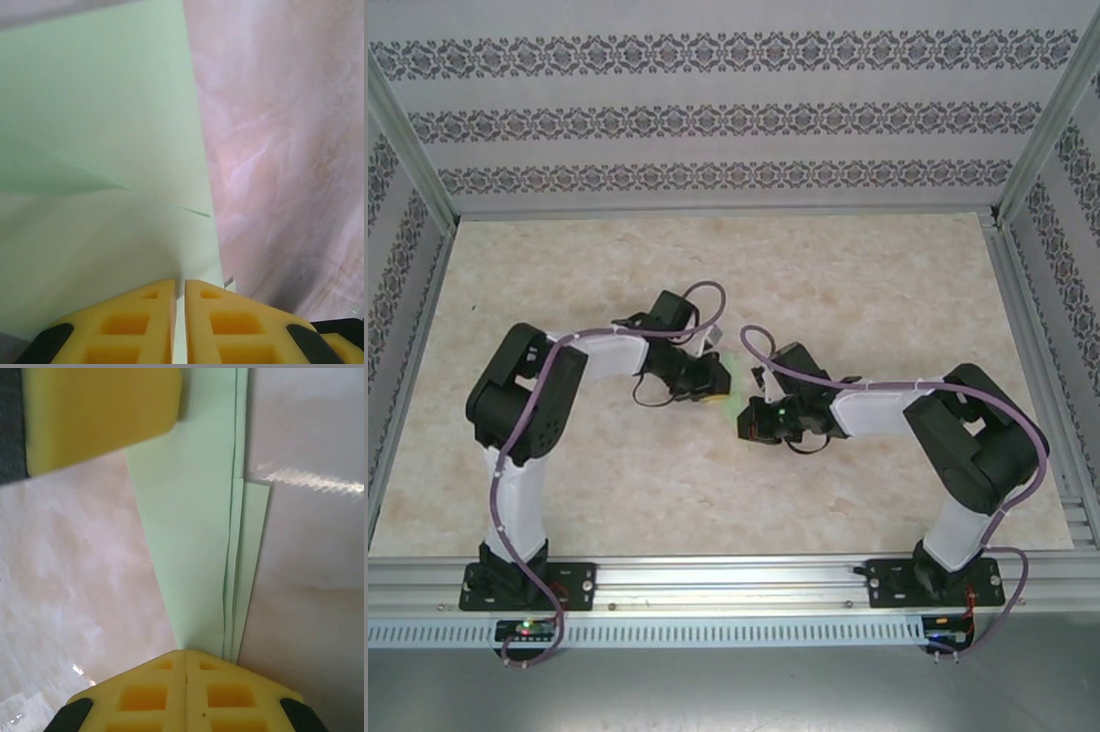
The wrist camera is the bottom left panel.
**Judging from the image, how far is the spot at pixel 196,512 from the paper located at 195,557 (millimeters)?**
12 millimeters

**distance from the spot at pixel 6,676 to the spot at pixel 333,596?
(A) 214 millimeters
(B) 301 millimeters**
A

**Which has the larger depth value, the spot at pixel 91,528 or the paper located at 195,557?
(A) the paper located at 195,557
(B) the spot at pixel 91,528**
B

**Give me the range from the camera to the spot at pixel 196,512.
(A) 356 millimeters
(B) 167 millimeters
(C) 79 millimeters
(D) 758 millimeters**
C

